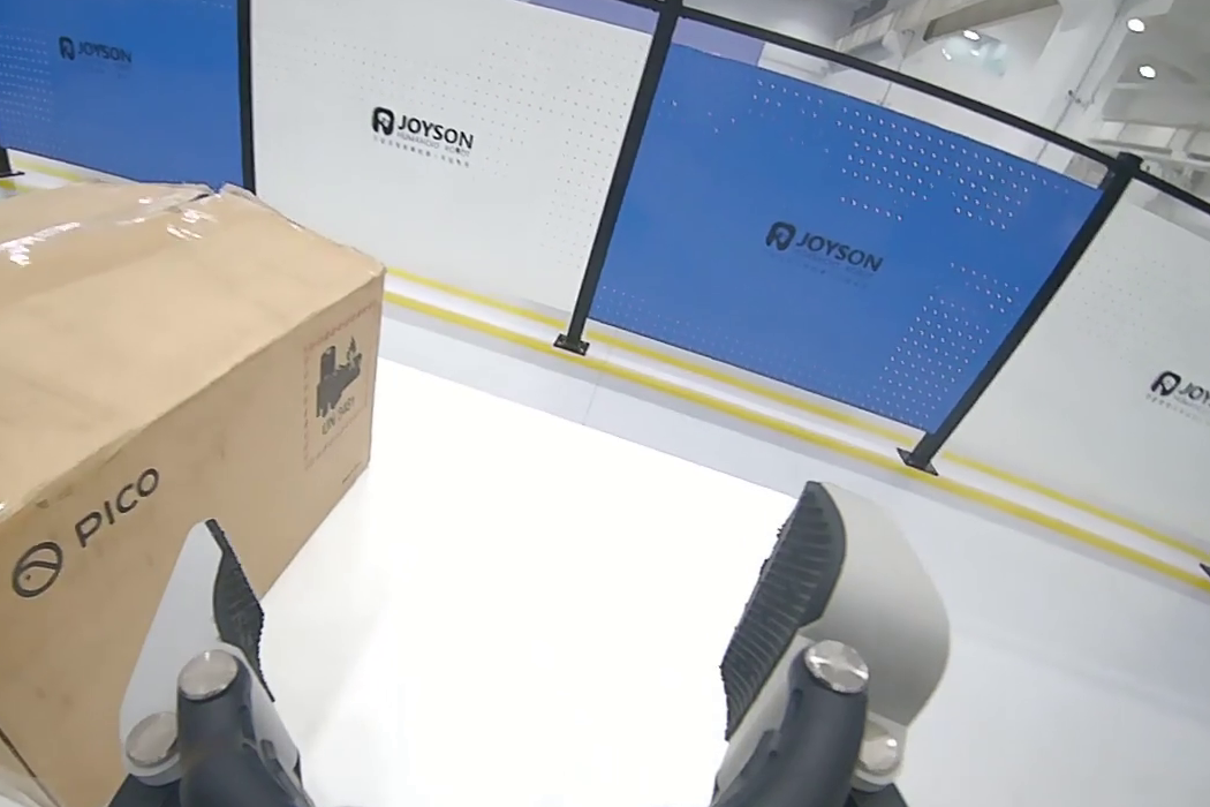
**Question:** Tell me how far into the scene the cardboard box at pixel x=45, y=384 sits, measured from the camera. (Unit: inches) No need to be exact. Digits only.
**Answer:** 8

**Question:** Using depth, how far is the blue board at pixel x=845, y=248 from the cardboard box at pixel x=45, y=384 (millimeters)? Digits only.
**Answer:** 2231

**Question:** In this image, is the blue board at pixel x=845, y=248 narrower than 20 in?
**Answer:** nope

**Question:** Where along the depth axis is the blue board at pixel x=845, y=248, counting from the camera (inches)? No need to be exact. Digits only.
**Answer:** 74

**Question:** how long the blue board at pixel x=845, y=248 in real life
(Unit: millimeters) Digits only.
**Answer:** 1417

